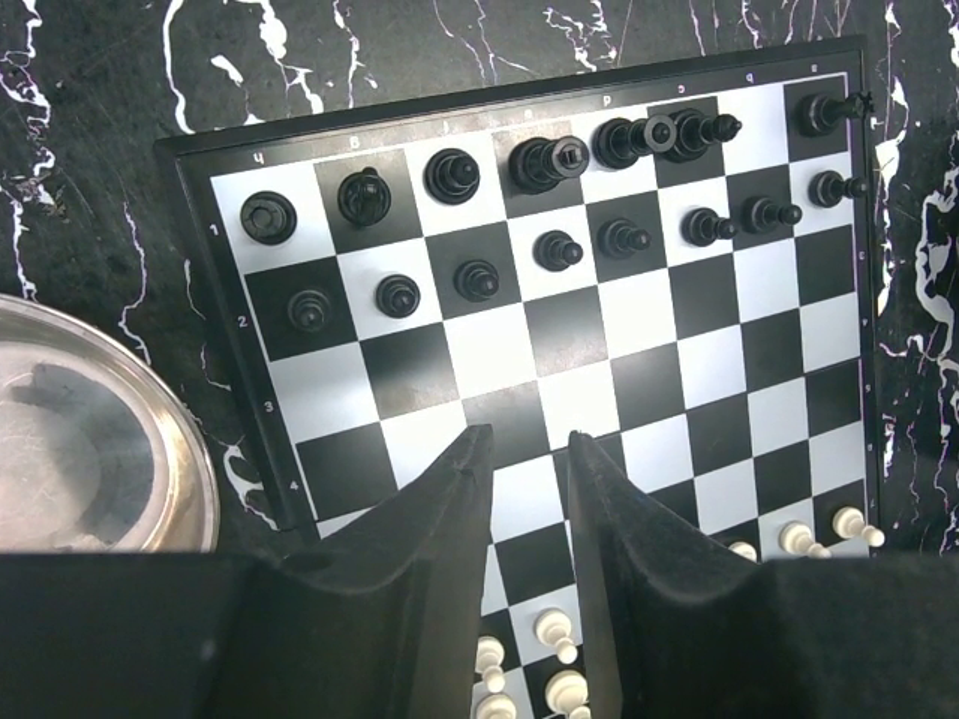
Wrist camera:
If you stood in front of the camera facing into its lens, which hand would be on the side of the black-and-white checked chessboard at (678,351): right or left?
left
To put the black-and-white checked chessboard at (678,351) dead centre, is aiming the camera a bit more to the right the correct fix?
yes
